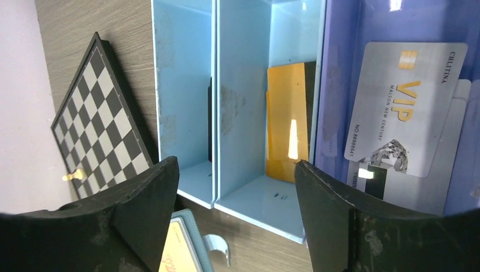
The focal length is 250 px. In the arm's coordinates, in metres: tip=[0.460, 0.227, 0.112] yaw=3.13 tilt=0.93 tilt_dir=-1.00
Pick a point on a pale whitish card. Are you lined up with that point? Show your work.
Pale whitish card: at (410, 70)
Going straight down, the gripper lands at: (295, 144)
Gap right in the image ≈ 0.080 m
Gap up in the image ≈ 0.058 m
Image right, in the arm's axes = (cos(yaw), sin(yaw)) = (cos(3.13), sin(3.13)) = (-1.000, 0.012)
Image up, in the arm's axes = (-sin(yaw), cos(yaw)) = (-0.012, -1.000)
Move = gap right * image right + gap up * image up = 0.080 * (-1.000, 0.012) + 0.058 * (-0.012, -1.000) = (-0.081, -0.057) m
Goal = tip + move = (0.460, 0.227) + (-0.081, -0.057) = (0.379, 0.170) m
Distance to move = sqrt((-0.081)^2 + (-0.057)^2) = 0.099 m
Lined up (within 0.02 m)? 0.099 >= 0.02, so no
